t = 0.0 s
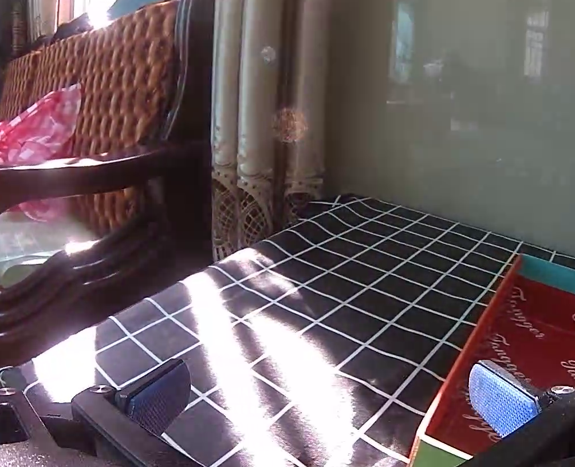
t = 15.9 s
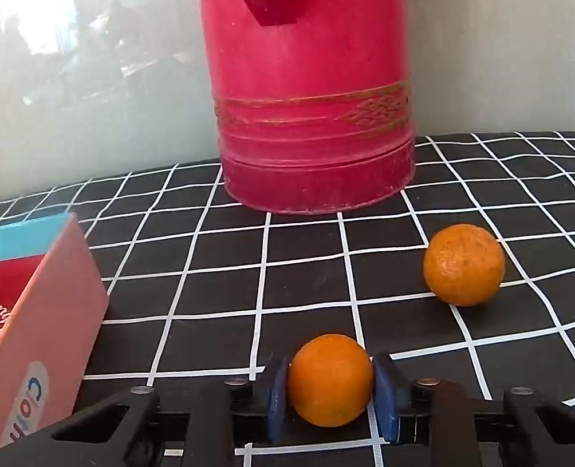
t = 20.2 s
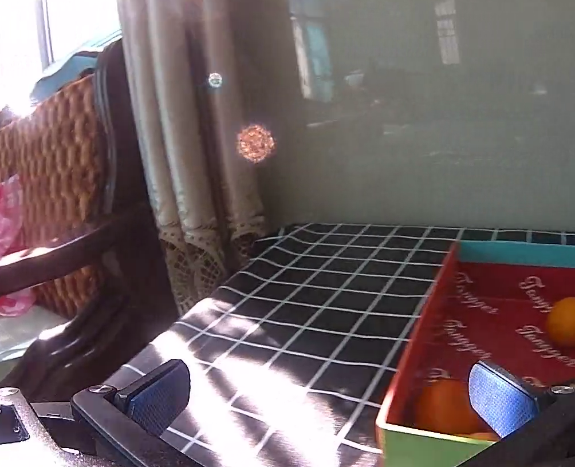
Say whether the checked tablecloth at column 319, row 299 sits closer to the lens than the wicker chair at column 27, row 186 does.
Yep
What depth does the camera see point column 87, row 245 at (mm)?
Approximately 626 millimetres
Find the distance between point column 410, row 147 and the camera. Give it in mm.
Approximately 588 millimetres
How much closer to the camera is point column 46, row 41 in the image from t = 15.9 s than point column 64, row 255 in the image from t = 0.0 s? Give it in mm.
293 millimetres
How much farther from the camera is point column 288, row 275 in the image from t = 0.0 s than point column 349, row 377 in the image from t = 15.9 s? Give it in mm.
280 millimetres
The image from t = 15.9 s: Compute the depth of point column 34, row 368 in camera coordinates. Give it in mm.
Approximately 139 millimetres
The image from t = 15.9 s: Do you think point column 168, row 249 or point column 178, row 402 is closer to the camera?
Point column 178, row 402
